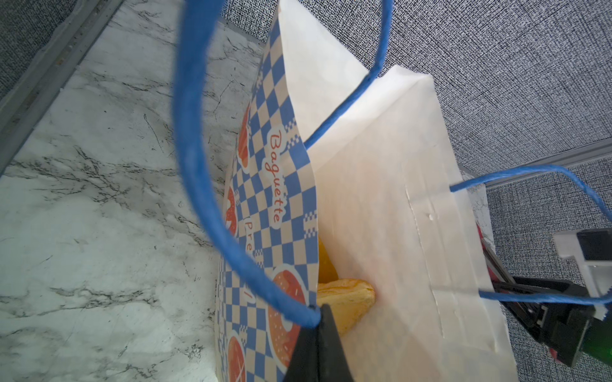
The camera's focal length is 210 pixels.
Along the camera's viewing axis, the paper bag at (x=381, y=198) is 20.9 centimeters out.
distance from the spot at (x=511, y=155) to the paper bag at (x=381, y=198) is roughly 77.4 centimeters
Along the optical axis, the spot at (x=391, y=283) lies beyond the spot at (x=476, y=274) by 5.8 centimeters.
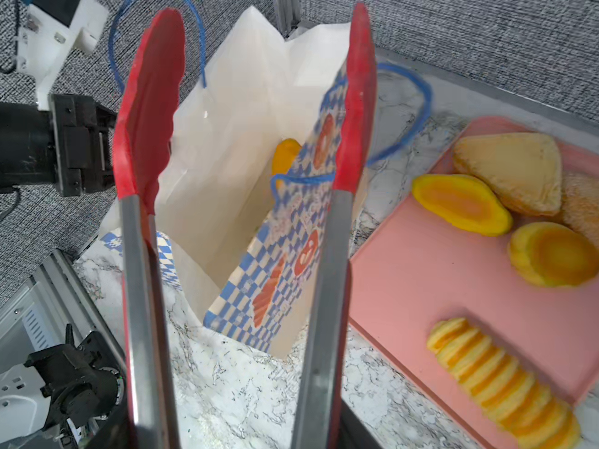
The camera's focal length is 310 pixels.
Along the camera's viewing axis, the round orange-centred bun at (x=554, y=255) is 41.8 centimeters out.
distance from the oval orange-centred roll at (x=461, y=205) to the sugared bun at (x=591, y=212) is roughly 12.3 centimeters
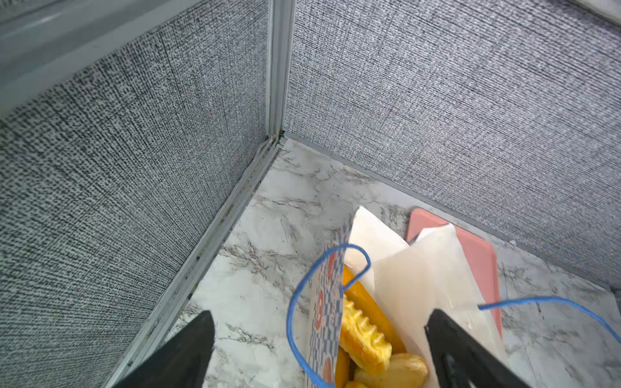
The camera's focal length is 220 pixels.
Along the camera's viewing axis, the spot at (x=264, y=354) is 39.7 centimeters out.
distance from the spot at (x=200, y=198) to the ridged roll at (x=363, y=332) is roughly 39.3 centimeters
